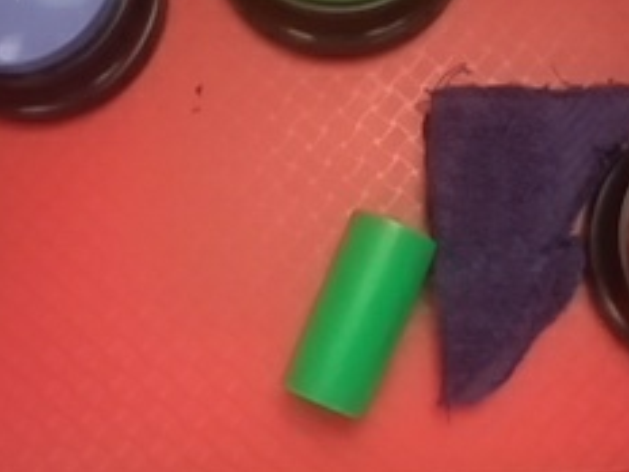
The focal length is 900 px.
### Laying a cloth over one half of the frame, right or left, which half leaves the part of the tray at x=104, y=443 covered?
Left

### If the two vertical halves of the frame changed places, would the part of the cloth at x=508, y=226 be found to the right of the centre line?
No

